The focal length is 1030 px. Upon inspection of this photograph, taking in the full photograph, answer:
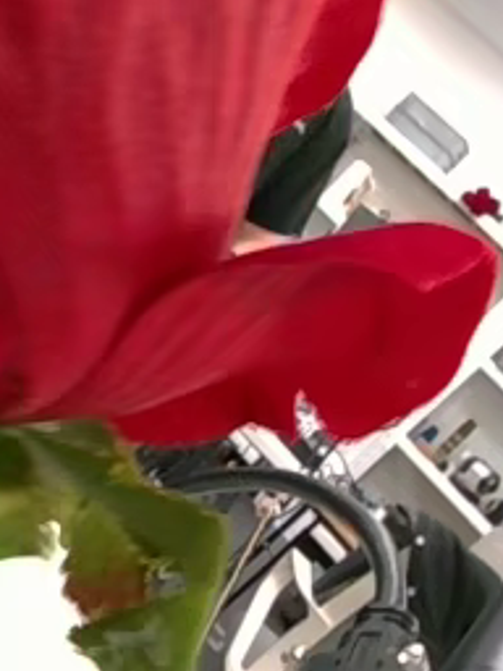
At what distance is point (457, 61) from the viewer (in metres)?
6.13

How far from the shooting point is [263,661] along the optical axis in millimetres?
2132

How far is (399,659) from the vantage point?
0.16 meters

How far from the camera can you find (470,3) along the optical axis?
6053mm
